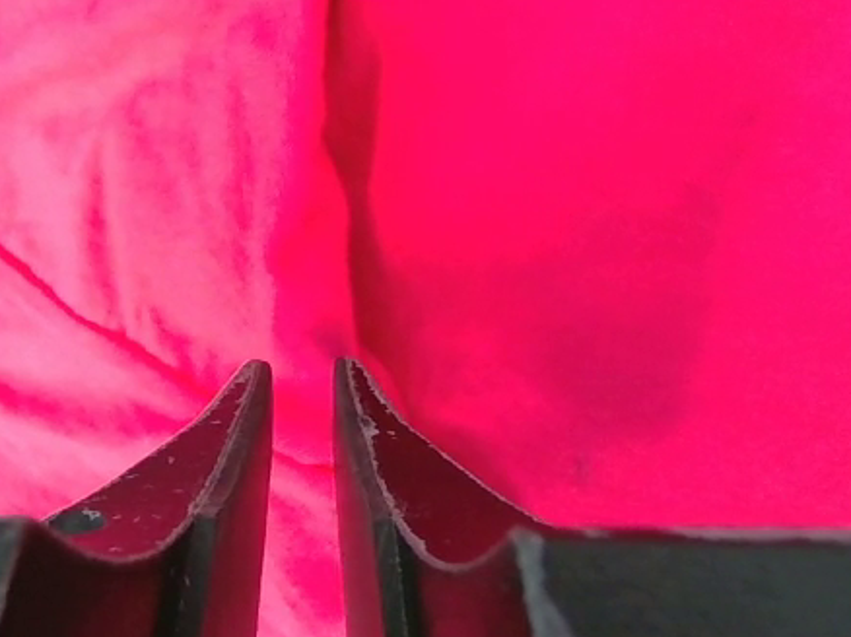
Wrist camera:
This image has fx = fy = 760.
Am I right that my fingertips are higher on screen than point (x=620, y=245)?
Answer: No
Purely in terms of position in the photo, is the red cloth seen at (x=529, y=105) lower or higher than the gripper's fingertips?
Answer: Higher
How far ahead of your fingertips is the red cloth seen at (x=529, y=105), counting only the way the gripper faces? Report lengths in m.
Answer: Around 0.033 metres
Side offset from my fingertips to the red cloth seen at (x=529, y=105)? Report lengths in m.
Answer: 0.042 metres right
